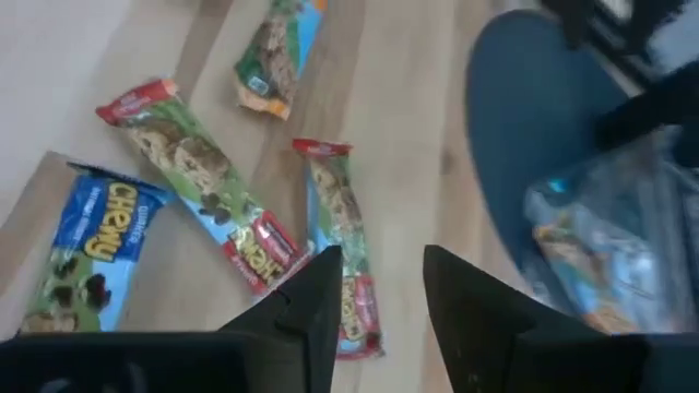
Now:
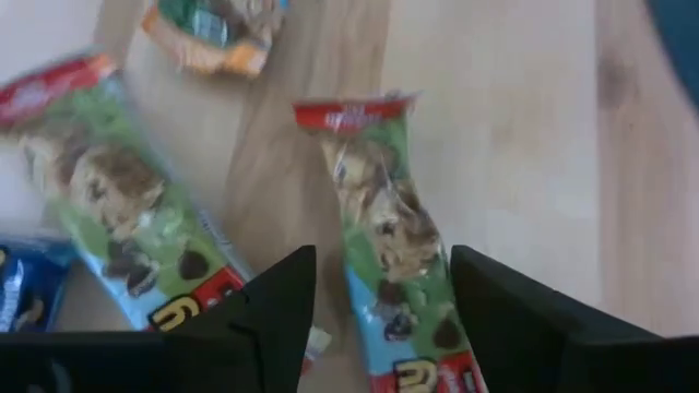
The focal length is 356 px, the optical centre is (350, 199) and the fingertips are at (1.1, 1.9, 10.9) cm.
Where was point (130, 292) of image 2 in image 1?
[216, 223]
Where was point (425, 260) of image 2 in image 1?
[355, 228]
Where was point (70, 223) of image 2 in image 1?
[174, 182]
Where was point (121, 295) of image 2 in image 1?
[210, 224]
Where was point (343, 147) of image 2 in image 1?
[320, 166]
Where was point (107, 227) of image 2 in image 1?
[199, 187]
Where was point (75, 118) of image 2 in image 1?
[173, 121]
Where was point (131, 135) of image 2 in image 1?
[205, 136]
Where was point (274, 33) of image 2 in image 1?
[293, 97]
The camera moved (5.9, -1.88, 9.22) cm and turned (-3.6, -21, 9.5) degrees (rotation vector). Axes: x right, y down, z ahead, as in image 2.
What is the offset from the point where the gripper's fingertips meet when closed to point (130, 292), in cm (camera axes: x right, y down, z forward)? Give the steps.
Match in image 1: (216, 223)
Lens distortion: small
With the camera's turn undone = (216, 223) rotated by (3.6, 21, -9.5) degrees = (356, 210)
Shift in x = 356 - 130 = 226 px
Pixels from centre = 356 - 350 = 6 px
Depth = (focal length · move right - pixels from centre · move ahead) / shift = (356 · 5.9 - 6 · 9.22) / 226 = (2100.4 - 55.32) / 226 = 2045.08 / 226 = 9.0 cm
Right of the camera = (x - centre x) · depth / focal length = (130 - 350) · 9.0 / 356 = -5.6 cm
Down from the camera = (y - centre y) · depth / focal length = (292 - 199) · 9.0 / 356 = 2.4 cm
Offset = (right, down, depth) - fingertips = (-5.6, 2.4, 9.0) - (1.1, 1.9, 10.9) = (-6.7, 0.5, -1.9) cm
Would the fingertips close on that exact spot? no
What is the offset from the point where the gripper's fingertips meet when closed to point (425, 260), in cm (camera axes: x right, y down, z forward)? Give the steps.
Match in image 1: (355, 228)
Lens distortion: small
With the camera's turn undone = (355, 228) rotated by (3.6, 21, -9.5) degrees = (495, 194)
Shift in x = 495 - 425 = 70 px
Pixels from centre = 495 - 350 = 145 px
Depth = (focal length · move right - pixels from centre · move ahead) / shift = (356 · 5.9 - 145 · 9.22) / 70 = (2100.4 - 1336.9) / 70 = 763.5 / 70 = 10.9 cm
Right of the camera = (x - centre x) · depth / focal length = (425 - 350) · 10.9 / 356 = 2.3 cm
Down from the camera = (y - centre y) · depth / focal length = (260 - 199) · 10.9 / 356 = 1.9 cm
Offset = (right, down, depth) - fingertips = (2.3, 1.9, 10.9) - (1.1, 1.9, 10.9) = (1.2, 0.0, 0.0) cm
Would the fingertips close on that exact spot? yes
